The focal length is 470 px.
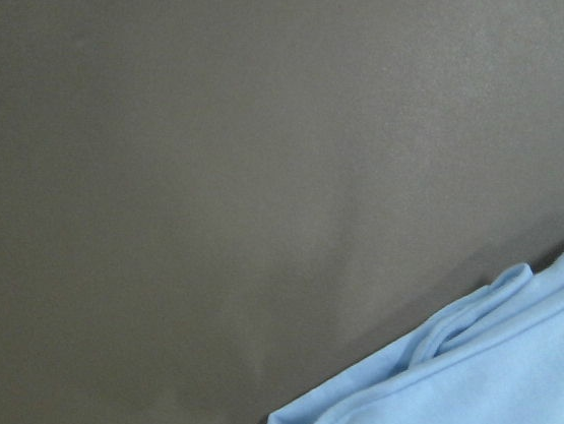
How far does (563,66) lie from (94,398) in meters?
0.226

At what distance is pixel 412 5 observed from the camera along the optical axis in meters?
0.191

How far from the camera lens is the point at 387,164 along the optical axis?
18.3cm

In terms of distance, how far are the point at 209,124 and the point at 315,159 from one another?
0.133 feet

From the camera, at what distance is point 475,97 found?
0.194m

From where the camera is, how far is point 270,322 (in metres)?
0.165

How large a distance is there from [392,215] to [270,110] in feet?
0.199

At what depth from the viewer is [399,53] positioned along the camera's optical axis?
188mm

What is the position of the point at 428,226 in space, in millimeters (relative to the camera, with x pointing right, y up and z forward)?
(57, -6, 184)

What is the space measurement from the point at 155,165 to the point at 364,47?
92 mm

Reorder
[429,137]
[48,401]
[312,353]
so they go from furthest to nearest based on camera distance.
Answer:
[429,137]
[312,353]
[48,401]

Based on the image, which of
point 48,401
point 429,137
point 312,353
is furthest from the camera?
point 429,137

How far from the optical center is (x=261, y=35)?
6.92 inches

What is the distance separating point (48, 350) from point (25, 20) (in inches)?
4.28

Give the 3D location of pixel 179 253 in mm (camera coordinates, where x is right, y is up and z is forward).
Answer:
(-35, -14, 160)

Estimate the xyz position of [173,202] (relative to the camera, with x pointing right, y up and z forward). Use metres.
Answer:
(-0.037, 0.003, 0.162)

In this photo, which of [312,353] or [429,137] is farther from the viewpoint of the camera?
[429,137]

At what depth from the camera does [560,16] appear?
0.683ft

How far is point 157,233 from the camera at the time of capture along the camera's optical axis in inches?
6.27

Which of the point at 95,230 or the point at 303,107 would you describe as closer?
the point at 95,230

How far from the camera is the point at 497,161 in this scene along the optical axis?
19.4 cm

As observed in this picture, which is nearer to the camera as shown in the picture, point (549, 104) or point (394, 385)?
point (394, 385)

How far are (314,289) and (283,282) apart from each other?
1.2 centimetres
